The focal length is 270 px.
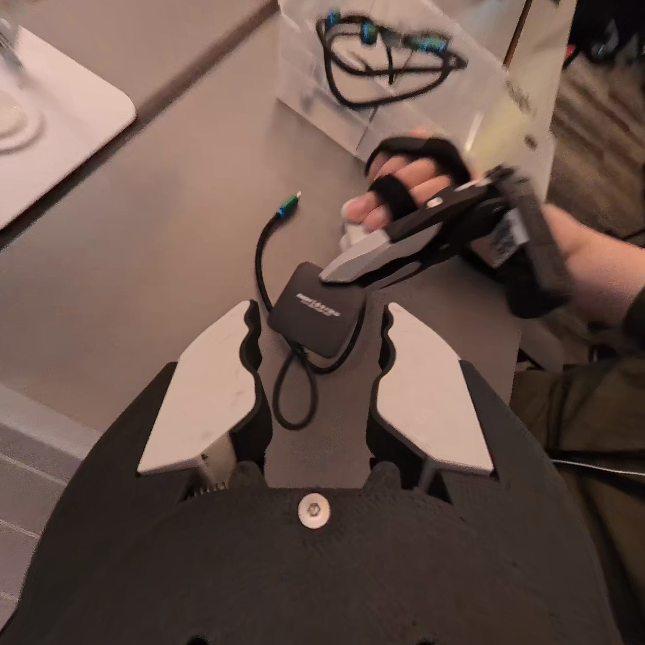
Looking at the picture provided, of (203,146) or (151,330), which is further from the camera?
(203,146)

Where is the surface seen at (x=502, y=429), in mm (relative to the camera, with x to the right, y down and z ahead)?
(46, 27, 68)

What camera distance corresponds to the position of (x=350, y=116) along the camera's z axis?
358 mm

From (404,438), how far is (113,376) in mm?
275

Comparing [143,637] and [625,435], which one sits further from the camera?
[625,435]

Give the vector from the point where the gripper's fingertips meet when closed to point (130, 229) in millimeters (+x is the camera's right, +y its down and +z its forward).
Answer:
(-199, -87, 137)

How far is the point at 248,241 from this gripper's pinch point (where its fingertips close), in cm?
21.4

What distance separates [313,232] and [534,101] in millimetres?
794

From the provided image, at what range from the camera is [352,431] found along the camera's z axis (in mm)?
301

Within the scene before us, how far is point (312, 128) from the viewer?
0.40m

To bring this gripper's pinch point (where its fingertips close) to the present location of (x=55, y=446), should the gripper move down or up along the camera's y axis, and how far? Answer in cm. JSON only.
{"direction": "down", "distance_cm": 11.0}

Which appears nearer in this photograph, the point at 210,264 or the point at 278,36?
the point at 210,264

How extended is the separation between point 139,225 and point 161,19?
12.21 inches

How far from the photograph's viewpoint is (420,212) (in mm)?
183

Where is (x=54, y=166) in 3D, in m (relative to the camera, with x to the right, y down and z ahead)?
(-0.267, -0.155, 0.269)

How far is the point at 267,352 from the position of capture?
0.29m

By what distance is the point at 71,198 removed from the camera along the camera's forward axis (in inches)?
10.67

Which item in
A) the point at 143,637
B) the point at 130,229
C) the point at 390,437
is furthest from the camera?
the point at 130,229

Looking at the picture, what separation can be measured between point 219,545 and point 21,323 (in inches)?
12.11

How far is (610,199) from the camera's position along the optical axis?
2074 mm

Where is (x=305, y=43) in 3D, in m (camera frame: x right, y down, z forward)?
(-0.019, -0.318, 0.309)

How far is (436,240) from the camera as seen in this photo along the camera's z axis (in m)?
0.22

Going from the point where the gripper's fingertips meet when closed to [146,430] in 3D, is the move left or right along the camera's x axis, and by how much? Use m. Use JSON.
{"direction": "left", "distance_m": 0.044}

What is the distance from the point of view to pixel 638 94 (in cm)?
281.5

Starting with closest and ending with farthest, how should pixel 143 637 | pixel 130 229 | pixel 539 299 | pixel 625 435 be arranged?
1. pixel 143 637
2. pixel 539 299
3. pixel 130 229
4. pixel 625 435

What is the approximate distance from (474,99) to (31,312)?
65.3 centimetres

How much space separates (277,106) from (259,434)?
0.46m
